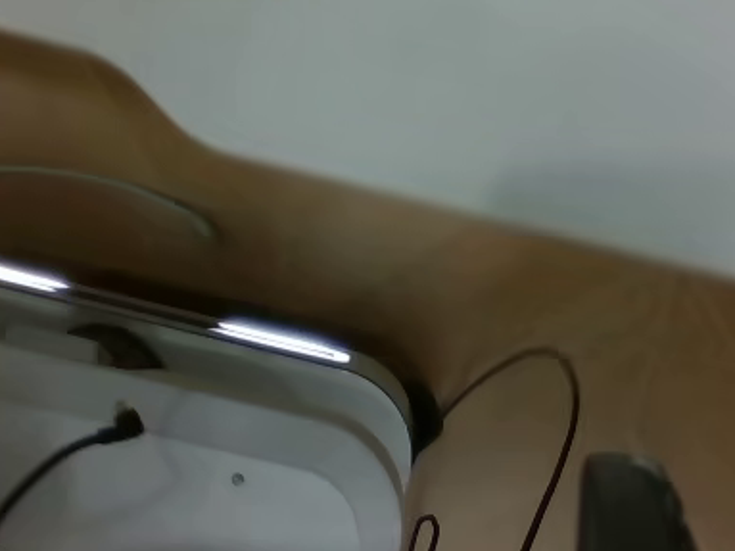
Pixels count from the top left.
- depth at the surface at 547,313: 1132 mm
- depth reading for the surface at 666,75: 387 mm
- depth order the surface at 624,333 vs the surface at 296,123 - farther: the surface at 624,333
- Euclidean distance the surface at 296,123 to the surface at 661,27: 126 mm
